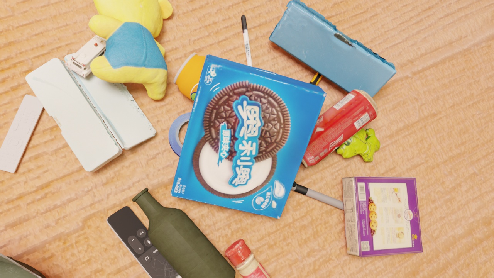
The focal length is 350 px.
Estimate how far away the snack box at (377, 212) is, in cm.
67.1
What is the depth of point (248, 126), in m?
0.558
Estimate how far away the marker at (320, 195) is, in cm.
67.3
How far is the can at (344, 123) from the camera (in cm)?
65.7
